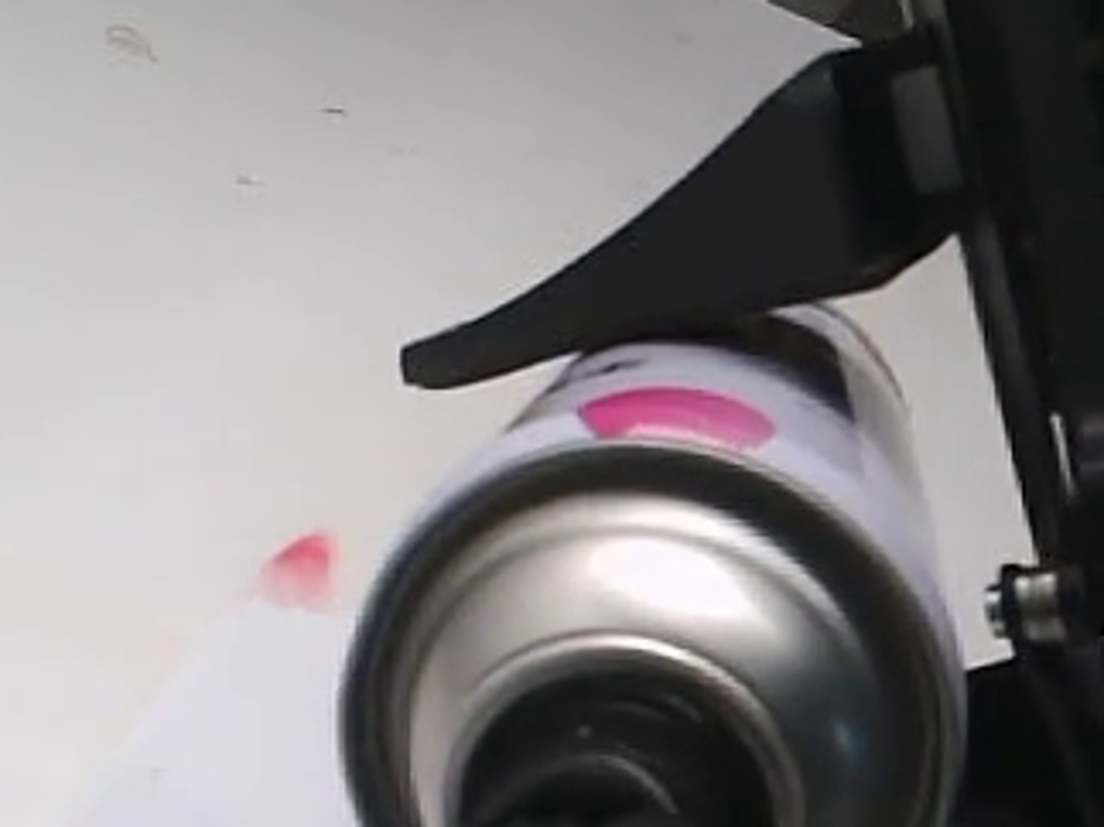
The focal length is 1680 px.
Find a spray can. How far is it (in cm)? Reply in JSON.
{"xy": [657, 668], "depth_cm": 13.6}
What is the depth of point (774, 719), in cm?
13.8
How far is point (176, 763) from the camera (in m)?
0.329
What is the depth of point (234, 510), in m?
0.392
